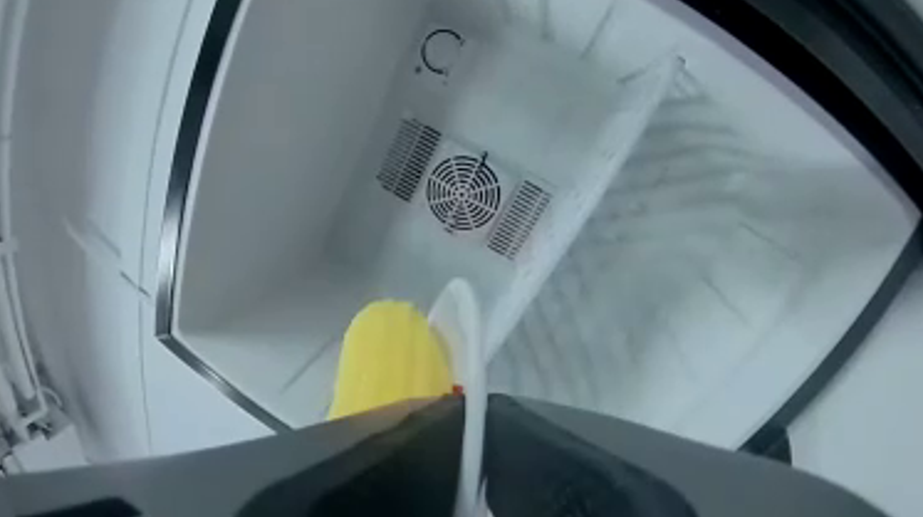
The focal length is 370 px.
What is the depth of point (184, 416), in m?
1.337
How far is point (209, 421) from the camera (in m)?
1.263
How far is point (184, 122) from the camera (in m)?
0.209
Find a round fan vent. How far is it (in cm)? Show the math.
Pixel: (463, 189)
Edge pixels: (462, 157), (462, 231)
Size in pixels = 231 - 157 = 74 px
True size ≈ 8.2 cm
Depth = focal length * true size / size in pixels = 370 * 8.2 / 74 = 41.0 cm
